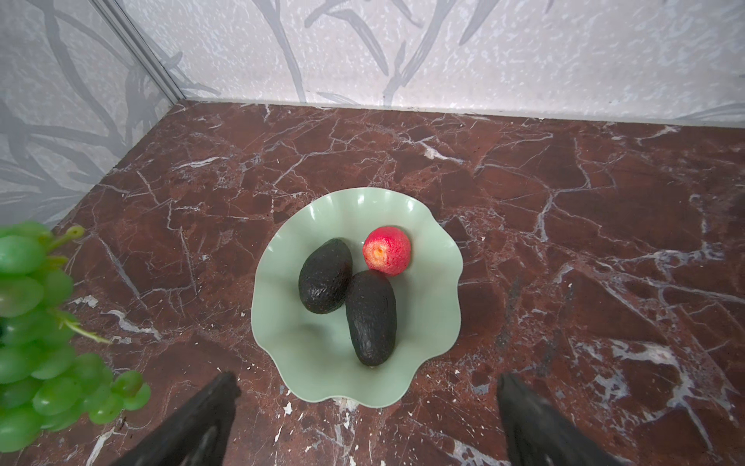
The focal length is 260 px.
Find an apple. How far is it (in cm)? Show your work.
Pixel: (386, 249)
Endpoints: (365, 241), (410, 257)
Size in pixels = √((410 - 365)² + (257 - 241)²) = 48 px
Real size ≈ 5.5 cm
Distance from the camera = focal length × real size / size in pixels = 260 × 5.5 / 48 = 29.8 cm
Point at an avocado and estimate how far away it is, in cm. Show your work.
Pixel: (371, 298)
Endpoints: (347, 320), (396, 316)
Size in pixels = √((396 - 347)² + (320 - 316)²) = 49 px
Real size ≈ 5.1 cm
Distance from the camera = focal length × real size / size in pixels = 260 × 5.1 / 49 = 27.1 cm
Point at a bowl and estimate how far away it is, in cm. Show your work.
Pixel: (306, 342)
Endpoints: (348, 398), (367, 187)
Size in pixels = √((367 - 348)² + (398 - 187)²) = 212 px
Real size ≈ 21.9 cm
Distance from the camera = focal length × real size / size in pixels = 260 × 21.9 / 212 = 26.9 cm
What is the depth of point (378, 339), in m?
0.257
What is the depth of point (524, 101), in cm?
46.3
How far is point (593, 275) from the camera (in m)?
0.298
